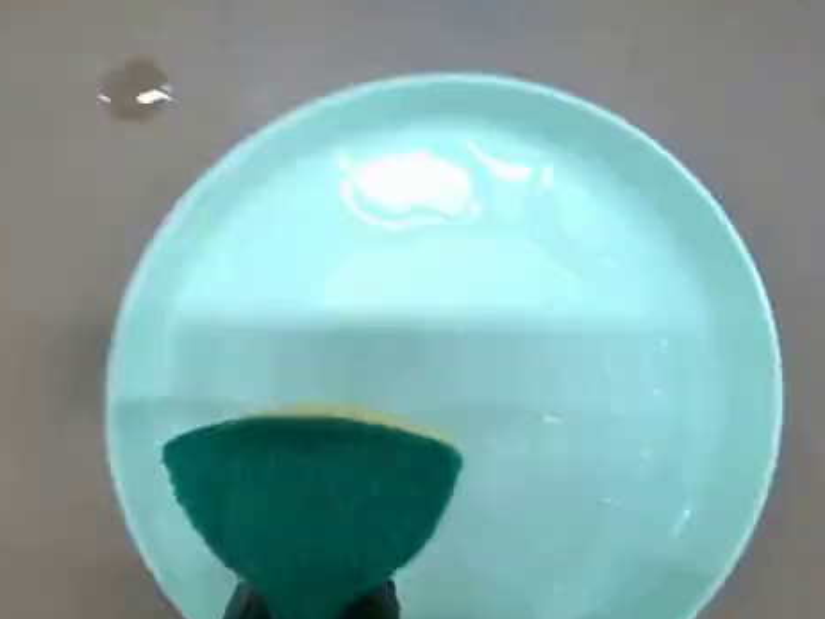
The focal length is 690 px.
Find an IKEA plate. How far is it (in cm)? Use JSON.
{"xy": [604, 416], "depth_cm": 20.3}
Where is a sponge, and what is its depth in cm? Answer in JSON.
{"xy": [313, 512], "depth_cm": 12.6}
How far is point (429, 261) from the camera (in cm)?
19.6
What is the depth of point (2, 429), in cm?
21.1
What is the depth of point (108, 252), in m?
0.20
